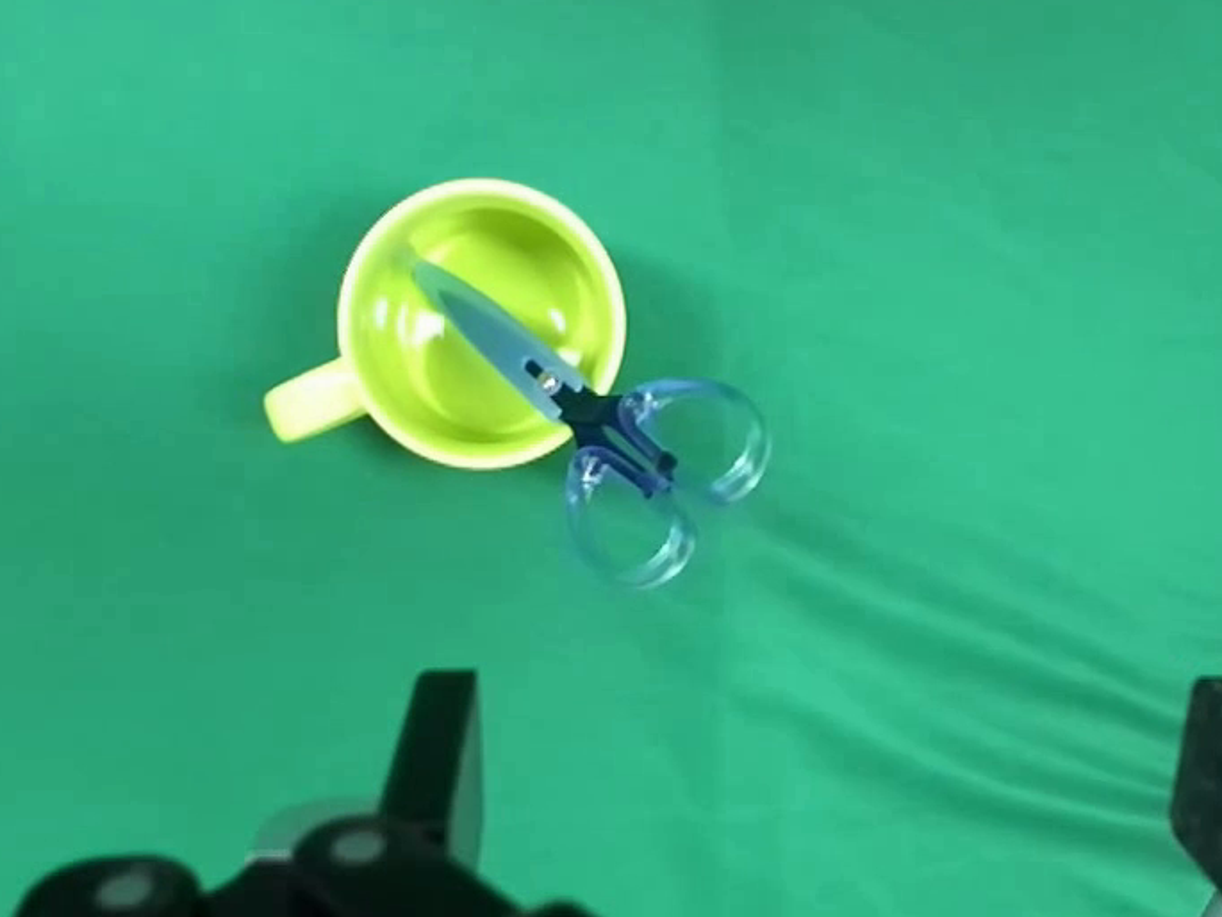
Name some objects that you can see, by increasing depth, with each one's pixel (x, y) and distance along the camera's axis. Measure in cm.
blue scissors: [644, 445]; 36.9 cm
yellow-green cup: [398, 366]; 46.5 cm

